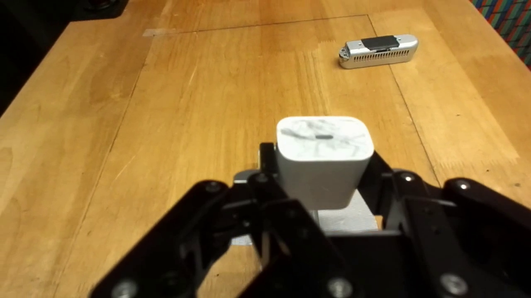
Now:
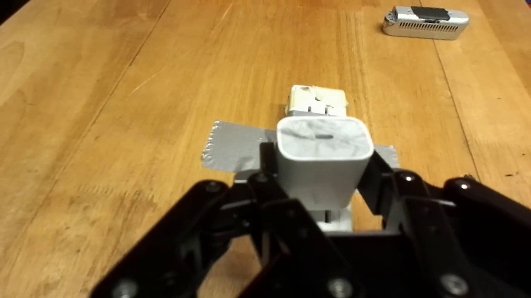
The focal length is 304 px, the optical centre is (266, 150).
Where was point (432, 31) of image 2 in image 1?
[385, 58]
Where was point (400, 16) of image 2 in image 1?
[352, 52]
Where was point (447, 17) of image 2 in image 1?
[396, 44]
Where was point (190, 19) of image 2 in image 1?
[159, 90]
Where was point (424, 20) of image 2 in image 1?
[375, 50]
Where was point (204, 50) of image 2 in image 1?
[176, 121]
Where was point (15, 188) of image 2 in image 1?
out of view
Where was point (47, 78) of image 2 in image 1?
[37, 179]
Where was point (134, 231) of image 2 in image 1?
out of view
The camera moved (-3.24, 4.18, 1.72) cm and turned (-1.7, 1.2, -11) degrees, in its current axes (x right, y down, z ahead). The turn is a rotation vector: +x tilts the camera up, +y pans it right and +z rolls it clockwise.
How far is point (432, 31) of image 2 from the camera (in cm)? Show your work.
Same point in image 1: (385, 58)
Lens distortion: small
Without the rotation = (385, 58) rotated by (1.7, -1.2, 11) degrees = (395, 73)
Parallax in y = 73 - 31 = 42 px
Pixels from centre = 73 - 150 = -77 px
Depth = (focal length * move down - pixels from centre * move ahead) / parallax = (304 * 4.18 - (-77) * 1.72) / 42 = (1270.72 - (-132.44)) / 42 = 1403.16 / 42 = 33.4 cm
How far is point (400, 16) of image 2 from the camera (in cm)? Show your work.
Same point in image 1: (352, 52)
Lens distortion: small
Without the rotation = (352, 52) rotated by (1.7, -1.2, 11) degrees = (364, 60)
Parallax in y = 60 - 16 = 44 px
Pixels from centre = 60 - 150 = -90 px
Depth = (focal length * move down - pixels from centre * move ahead) / parallax = (304 * 4.18 - (-90) * 1.72) / 44 = (1270.72 - (-154.8)) / 44 = 1425.52 / 44 = 32.4 cm
